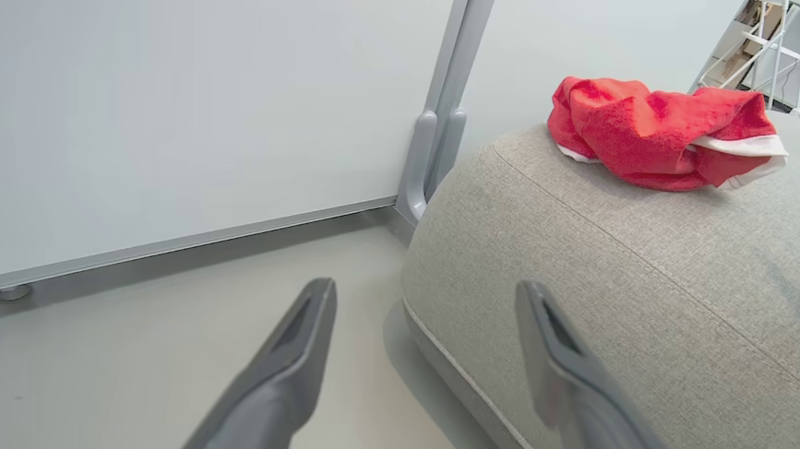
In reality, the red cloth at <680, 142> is 8 centimetres wide.
